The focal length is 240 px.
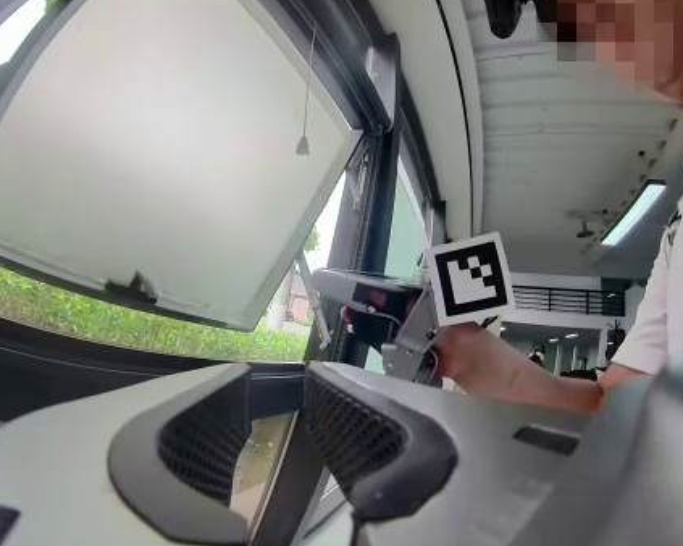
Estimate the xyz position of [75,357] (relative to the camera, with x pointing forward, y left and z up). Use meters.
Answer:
(0.135, 0.235, -0.089)

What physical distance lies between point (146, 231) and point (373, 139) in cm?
73.2

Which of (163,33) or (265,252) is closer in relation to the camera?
(163,33)

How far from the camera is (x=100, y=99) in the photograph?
0.228 meters

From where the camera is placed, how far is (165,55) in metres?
0.279

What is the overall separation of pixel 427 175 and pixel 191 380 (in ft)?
7.547

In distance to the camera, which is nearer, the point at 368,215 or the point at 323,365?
the point at 323,365

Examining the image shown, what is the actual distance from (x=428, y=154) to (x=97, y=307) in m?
2.156

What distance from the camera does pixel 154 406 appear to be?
58 millimetres

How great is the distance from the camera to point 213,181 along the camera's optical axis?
48.4 cm

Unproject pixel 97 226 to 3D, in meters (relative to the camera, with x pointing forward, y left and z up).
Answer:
(0.313, 0.461, 0.081)

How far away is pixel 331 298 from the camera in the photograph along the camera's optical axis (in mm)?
263

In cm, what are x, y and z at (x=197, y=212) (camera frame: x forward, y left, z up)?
(48.1, 32.6, 13.9)

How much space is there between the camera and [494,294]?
0.628ft

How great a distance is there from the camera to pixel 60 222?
9.87 inches

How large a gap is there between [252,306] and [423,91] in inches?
60.59

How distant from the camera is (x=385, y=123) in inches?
29.23

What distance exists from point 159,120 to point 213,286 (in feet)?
1.421

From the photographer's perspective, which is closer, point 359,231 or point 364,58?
point 359,231

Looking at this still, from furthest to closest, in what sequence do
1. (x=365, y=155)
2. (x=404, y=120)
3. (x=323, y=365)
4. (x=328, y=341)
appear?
1. (x=404, y=120)
2. (x=365, y=155)
3. (x=328, y=341)
4. (x=323, y=365)

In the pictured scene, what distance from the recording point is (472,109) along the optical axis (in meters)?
1.412

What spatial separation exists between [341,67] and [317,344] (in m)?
0.755

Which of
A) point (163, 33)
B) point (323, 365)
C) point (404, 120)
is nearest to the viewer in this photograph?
point (323, 365)
